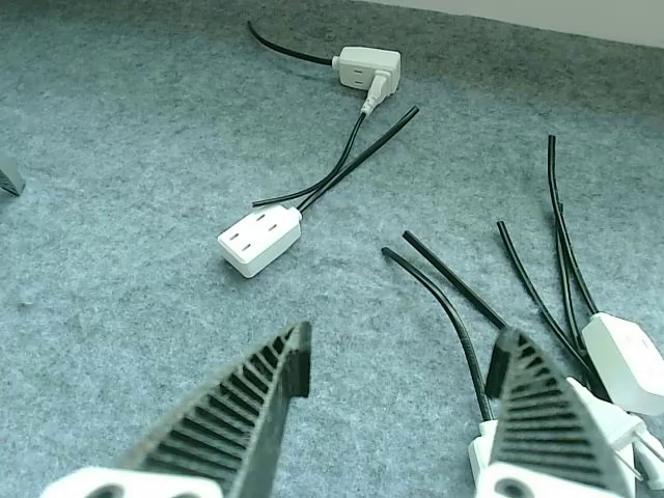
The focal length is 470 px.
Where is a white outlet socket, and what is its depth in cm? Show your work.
Position in the image: (260, 239)
Opposite edges: (228, 262), (296, 208)
Span in pixels = √((296 - 228)² + (262 - 208)²) = 87 px
Actual span ≈ 5.6 cm
Distance from the camera = focal length × actual span / span in pixels = 470 × 5.6 / 87 = 30.3 cm
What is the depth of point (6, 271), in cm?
32.0
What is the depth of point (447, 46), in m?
0.42
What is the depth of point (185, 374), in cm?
27.4
